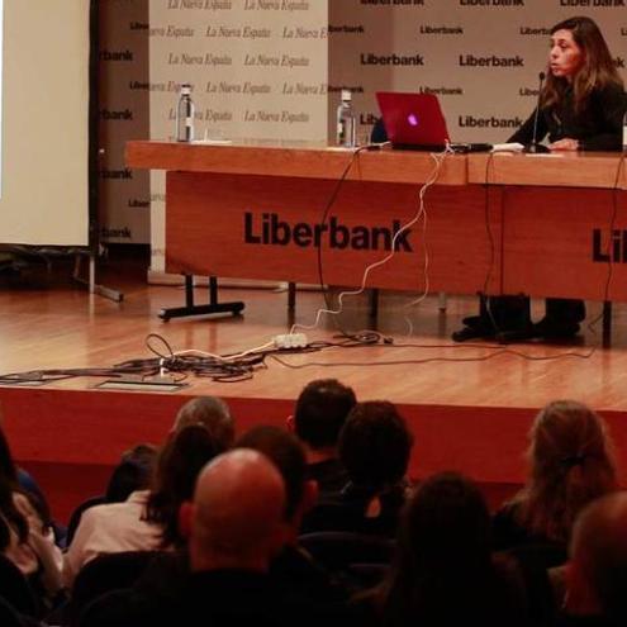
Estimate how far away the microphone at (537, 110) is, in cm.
1367.4
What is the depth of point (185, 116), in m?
15.25
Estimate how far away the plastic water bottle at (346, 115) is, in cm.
1447.8
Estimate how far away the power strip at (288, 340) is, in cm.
1345.9
